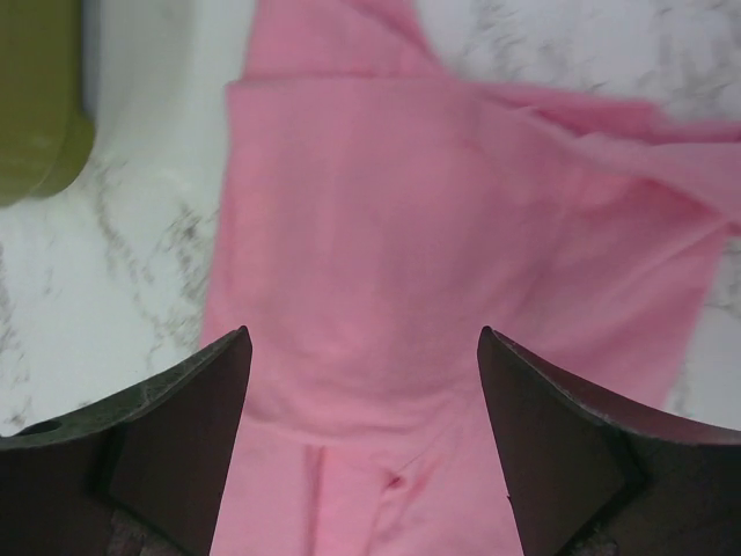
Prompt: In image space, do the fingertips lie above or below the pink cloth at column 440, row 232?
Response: below

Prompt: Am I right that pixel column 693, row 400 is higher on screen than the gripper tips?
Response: no

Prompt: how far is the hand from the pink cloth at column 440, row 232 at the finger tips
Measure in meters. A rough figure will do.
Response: roughly 0.10m

